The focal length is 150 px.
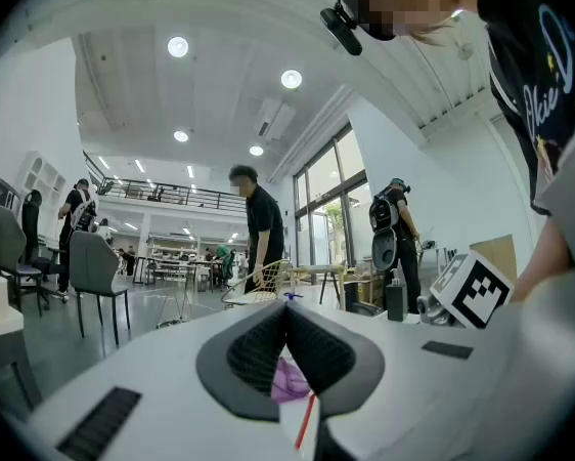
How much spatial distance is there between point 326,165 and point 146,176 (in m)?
8.295

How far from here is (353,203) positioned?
3.602 m

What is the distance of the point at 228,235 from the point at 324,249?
4458mm

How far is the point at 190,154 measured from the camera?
5.452 meters

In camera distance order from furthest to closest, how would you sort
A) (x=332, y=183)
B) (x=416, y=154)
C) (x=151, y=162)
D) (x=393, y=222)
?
(x=151, y=162), (x=332, y=183), (x=416, y=154), (x=393, y=222)

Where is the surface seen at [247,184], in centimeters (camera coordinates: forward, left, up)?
(132.2, 36.4, 40.9)

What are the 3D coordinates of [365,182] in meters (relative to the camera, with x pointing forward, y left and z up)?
(3.255, -1.822, 1.087)

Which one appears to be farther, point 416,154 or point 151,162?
point 151,162

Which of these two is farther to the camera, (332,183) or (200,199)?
(200,199)

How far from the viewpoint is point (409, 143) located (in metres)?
2.045

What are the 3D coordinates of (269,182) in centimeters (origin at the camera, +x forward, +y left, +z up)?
(697.2, 84.0, 223.3)

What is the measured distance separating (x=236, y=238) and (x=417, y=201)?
707.1cm

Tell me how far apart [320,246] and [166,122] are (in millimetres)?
7106

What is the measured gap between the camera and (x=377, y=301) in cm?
208.8

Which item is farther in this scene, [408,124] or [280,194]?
[280,194]

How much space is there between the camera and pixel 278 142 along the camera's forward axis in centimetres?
566.0

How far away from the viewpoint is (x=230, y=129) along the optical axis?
4795 millimetres

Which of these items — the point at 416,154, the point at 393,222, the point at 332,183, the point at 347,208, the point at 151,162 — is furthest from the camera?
the point at 151,162

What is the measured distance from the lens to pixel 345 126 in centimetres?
375.8

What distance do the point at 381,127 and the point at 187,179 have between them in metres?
7.893

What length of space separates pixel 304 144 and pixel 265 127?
1.490 meters

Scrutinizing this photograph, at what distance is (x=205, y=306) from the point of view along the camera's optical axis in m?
2.091

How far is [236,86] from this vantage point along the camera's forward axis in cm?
332.4
